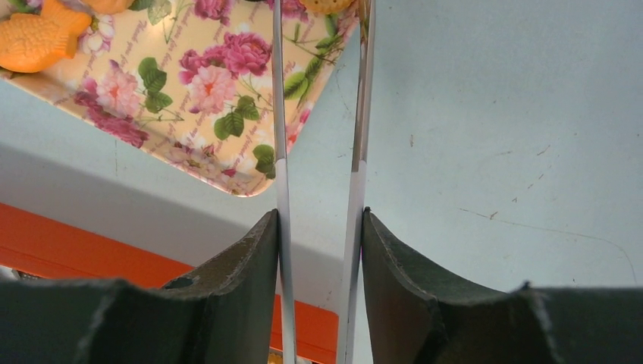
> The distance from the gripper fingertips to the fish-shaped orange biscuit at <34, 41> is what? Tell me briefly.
Approximately 216 millimeters.
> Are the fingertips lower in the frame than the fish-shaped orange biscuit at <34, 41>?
Yes.
